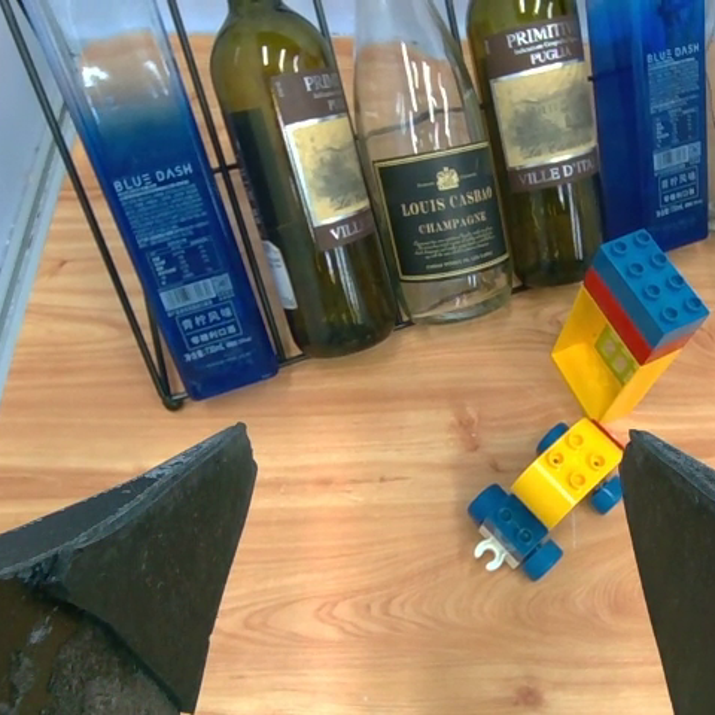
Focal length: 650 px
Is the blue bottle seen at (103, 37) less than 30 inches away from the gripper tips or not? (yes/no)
yes
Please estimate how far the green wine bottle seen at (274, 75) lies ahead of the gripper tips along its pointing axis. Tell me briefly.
Still 10.9 inches.
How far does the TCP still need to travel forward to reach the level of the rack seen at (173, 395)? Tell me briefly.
Roughly 7.0 inches.
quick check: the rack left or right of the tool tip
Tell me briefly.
My answer: left.
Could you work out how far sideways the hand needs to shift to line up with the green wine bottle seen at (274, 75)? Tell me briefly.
3.7 inches to the left, more or less.
